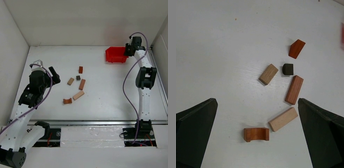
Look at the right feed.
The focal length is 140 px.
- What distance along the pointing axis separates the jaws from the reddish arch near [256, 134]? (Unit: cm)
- 4.4 centimetres
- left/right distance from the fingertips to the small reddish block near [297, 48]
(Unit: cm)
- 11.9 centimetres to the right
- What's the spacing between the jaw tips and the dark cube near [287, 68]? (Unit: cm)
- 28.7 centimetres
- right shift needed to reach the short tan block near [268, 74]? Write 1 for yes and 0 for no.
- 1
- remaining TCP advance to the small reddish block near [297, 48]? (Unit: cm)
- 28.3 centimetres
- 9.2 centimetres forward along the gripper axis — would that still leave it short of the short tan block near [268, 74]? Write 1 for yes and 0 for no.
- 1
